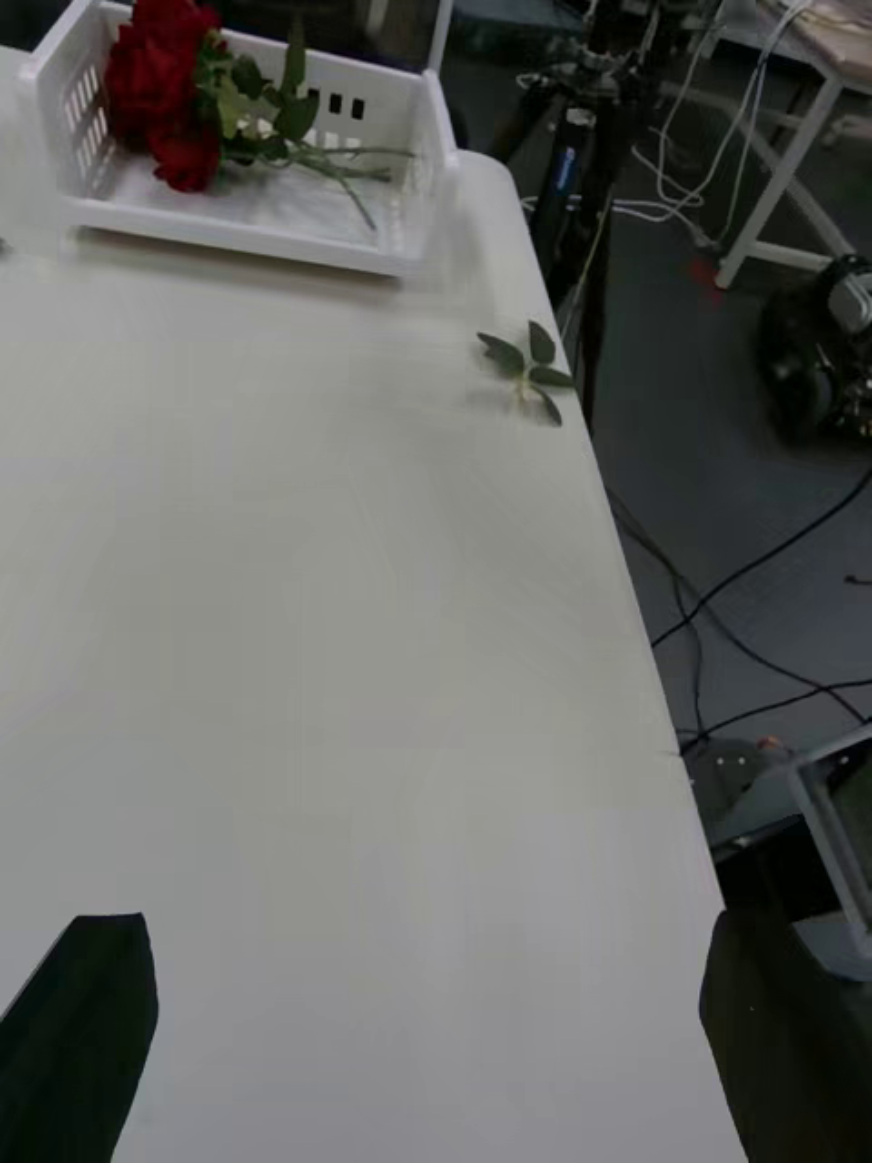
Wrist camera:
In three-dimensional space, how far apart are the leaf sprig located at (509, 360) and the red flower located at (191, 159)? In cm, please. No need to be exact. Leave out the unit.
37
the depth at the leaf sprig located at (509, 360)? In cm, please. No need to be exact. Leave out the unit.
66
Could you tell me whether the red flower located at (191, 159) would fit into a gap 10 centimeters wide?
yes
Camera distance of the red flower located at (191, 159)? In cm, please. No need to be exact. Leave out the unit.
69
